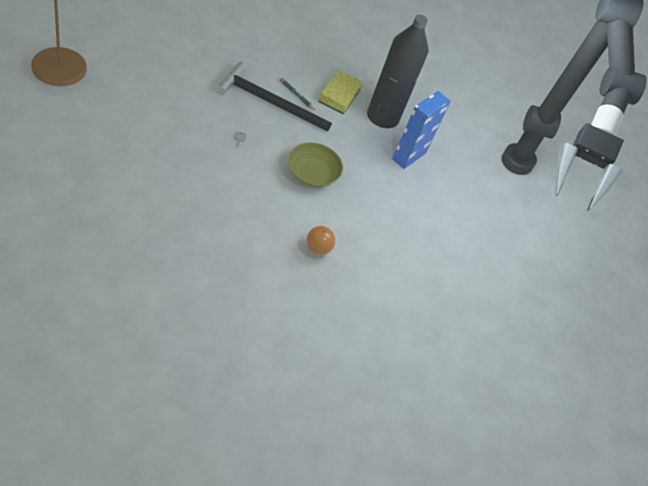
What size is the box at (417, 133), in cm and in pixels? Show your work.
Actual size ≈ 20.3 cm
Endpoints: (402, 167), (438, 91)
Apparent size = sqrt((438 - 402)^2 + (167 - 91)^2) = 84 px
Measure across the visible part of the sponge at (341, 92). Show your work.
Actual size ≈ 7.7 cm
Endpoints: (328, 82), (352, 100)
Apparent size = sqrt((352 - 328)^2 + (100 - 82)^2) = 30 px
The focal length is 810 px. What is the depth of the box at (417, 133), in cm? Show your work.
Depth = focal length * actual size / apparent size = 810 * 20.3 / 84 = 195.8 cm
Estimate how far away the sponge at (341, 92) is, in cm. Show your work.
Depth = focal length * actual size / apparent size = 810 * 7.7 / 30 = 207.9 cm
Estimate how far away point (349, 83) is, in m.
2.07
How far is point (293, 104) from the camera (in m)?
1.99
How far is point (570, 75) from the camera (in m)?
1.80
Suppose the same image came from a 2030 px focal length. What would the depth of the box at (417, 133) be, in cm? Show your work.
Depth = focal length * actual size / apparent size = 2030 * 20.3 / 84 = 490.6 cm
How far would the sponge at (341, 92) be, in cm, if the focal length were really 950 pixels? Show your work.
Depth = focal length * actual size / apparent size = 950 * 7.7 / 30 = 243.8 cm
